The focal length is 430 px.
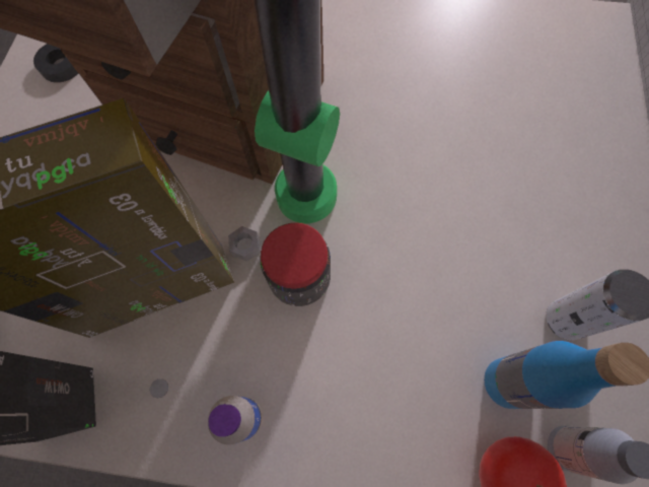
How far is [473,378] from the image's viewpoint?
0.531 metres

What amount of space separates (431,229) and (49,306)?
0.466 m

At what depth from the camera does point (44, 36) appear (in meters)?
0.336

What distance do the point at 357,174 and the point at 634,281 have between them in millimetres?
360

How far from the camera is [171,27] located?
13.35 inches

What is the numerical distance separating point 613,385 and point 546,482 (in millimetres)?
158

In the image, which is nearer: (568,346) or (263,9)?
(263,9)

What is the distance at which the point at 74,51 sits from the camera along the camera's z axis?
0.339 meters

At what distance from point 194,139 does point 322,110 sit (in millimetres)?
217

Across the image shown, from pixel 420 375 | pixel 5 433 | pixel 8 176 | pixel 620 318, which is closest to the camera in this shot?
pixel 8 176

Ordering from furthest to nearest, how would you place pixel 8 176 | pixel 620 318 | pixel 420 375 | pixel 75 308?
pixel 420 375, pixel 75 308, pixel 620 318, pixel 8 176

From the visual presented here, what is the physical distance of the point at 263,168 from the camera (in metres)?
0.599

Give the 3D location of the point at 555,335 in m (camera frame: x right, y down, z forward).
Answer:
(0.292, 0.116, 0.548)

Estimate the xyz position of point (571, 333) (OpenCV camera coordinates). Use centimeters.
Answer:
(29.4, 10.7, 51.6)

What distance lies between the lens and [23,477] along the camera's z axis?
1.234 meters

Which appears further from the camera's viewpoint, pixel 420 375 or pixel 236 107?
pixel 420 375

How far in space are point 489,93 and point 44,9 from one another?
0.600m

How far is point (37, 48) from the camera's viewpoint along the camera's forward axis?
73.7cm

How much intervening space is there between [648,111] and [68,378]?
87.9 centimetres

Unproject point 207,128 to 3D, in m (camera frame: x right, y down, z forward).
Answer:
(-0.143, -0.141, 0.530)

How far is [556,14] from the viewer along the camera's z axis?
2.438 feet

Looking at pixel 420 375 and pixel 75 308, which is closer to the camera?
pixel 75 308

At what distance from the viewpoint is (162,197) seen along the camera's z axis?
345 millimetres
